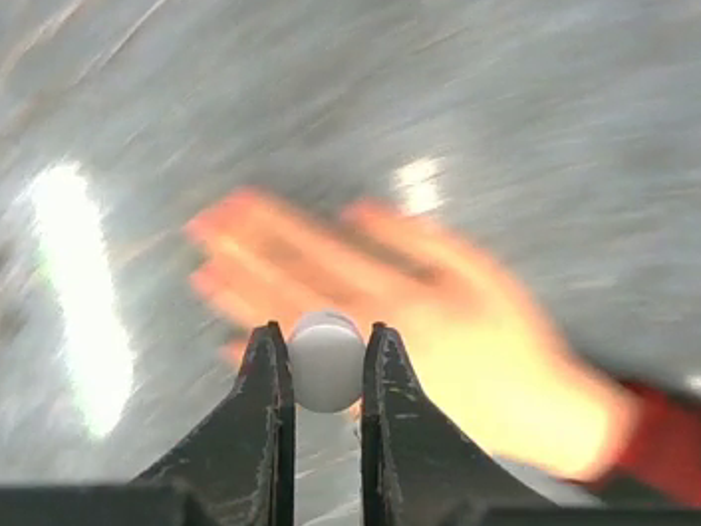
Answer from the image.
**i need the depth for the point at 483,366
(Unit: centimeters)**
roughly 32.0 centimeters

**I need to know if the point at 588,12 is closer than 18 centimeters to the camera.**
no

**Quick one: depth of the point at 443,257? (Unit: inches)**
roughly 12.7 inches

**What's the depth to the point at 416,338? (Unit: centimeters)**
roughly 31.4 centimeters

